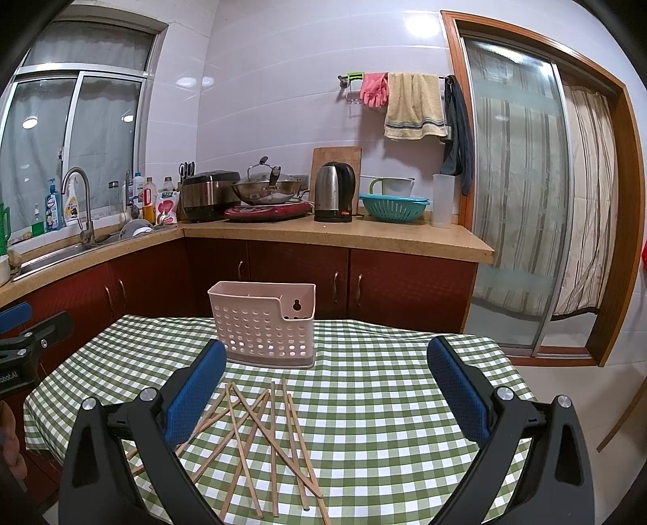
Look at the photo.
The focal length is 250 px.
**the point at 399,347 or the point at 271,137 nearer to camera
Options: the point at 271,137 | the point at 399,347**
the point at 399,347

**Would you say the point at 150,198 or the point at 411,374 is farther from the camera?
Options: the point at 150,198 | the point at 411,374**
the point at 150,198

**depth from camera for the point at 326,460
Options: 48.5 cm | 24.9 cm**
24.9 cm

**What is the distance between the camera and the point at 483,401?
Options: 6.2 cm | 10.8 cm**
6.2 cm

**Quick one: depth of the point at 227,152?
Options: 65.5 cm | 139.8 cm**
139.8 cm

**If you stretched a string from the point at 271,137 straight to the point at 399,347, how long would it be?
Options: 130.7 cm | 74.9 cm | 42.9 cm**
130.7 cm

